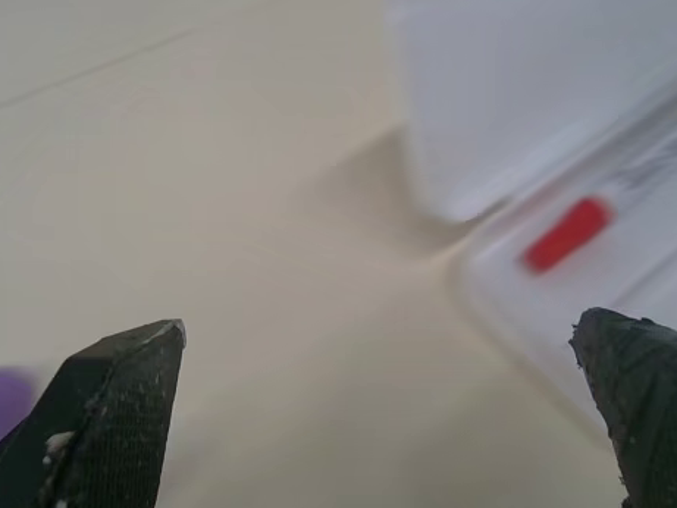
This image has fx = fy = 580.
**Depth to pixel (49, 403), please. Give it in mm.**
68 mm

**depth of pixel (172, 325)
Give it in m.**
0.097 m

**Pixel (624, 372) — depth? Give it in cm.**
8.5 cm

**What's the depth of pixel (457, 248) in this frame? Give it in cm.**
20.3 cm

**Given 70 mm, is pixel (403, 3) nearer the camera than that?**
No

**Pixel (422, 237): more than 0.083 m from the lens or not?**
Yes

